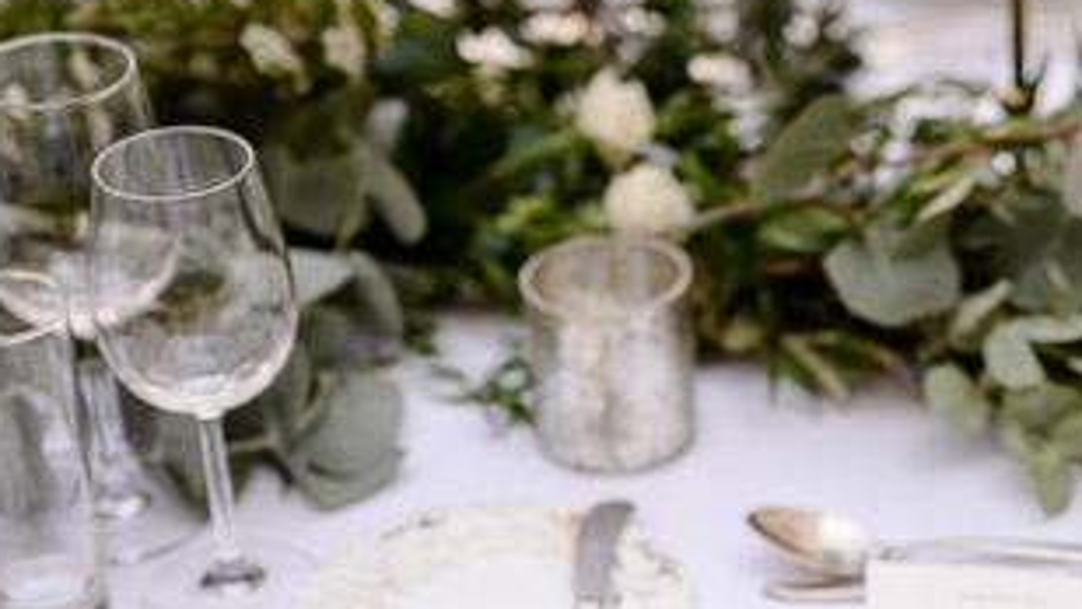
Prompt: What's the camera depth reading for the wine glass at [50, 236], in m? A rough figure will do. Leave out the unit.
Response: 1.4

